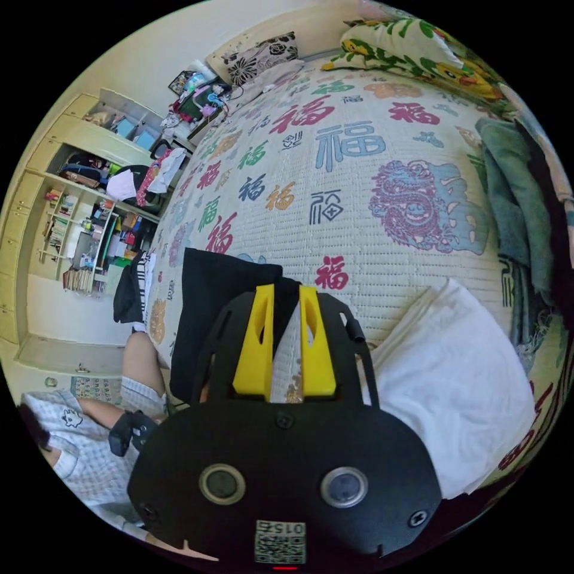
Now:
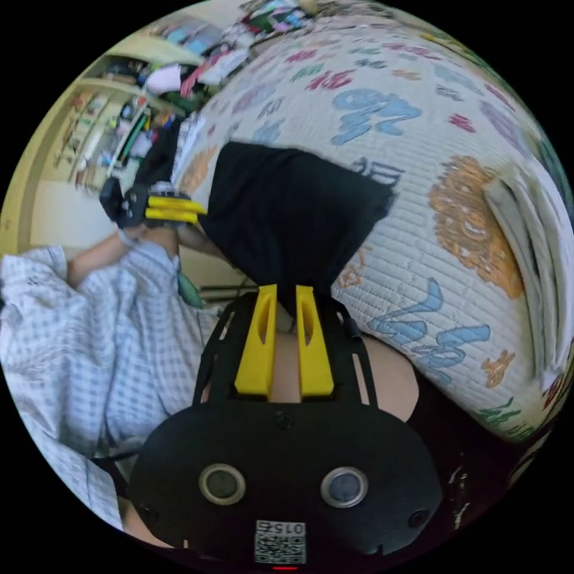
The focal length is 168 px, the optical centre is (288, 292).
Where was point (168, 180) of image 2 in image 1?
[141, 321]
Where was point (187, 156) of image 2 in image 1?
[149, 296]
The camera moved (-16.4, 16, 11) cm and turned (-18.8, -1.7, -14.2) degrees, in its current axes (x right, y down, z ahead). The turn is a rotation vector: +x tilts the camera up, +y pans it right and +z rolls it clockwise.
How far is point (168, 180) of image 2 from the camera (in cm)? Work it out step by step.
Match in image 1: (141, 321)
Lens distortion: too large to triangulate
Depth by eye ≈ 40.5 cm
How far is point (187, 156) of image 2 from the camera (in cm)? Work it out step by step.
Match in image 1: (149, 296)
Lens distortion: too large to triangulate
Depth by eye ≈ 38.7 cm
